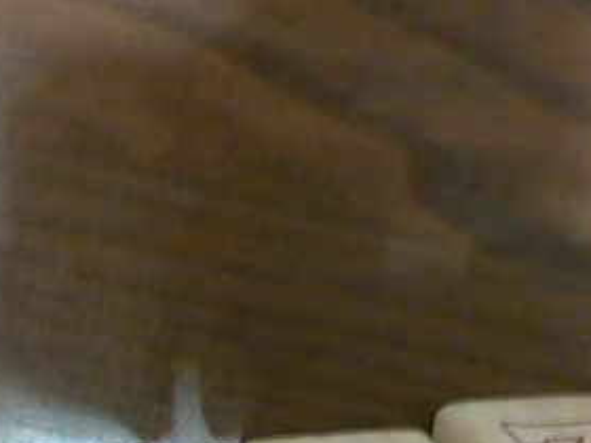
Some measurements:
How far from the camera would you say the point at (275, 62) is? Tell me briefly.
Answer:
Approximately 95 mm.
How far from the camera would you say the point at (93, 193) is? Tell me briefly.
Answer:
Approximately 92 mm.
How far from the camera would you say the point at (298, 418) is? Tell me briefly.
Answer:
Approximately 106 mm.
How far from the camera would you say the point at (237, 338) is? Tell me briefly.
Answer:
Approximately 101 mm.
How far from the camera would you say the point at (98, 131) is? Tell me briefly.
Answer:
Approximately 91 mm.
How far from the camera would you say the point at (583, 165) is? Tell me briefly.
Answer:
Approximately 108 mm.
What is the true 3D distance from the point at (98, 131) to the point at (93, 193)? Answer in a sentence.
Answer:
It comes to 8 mm.
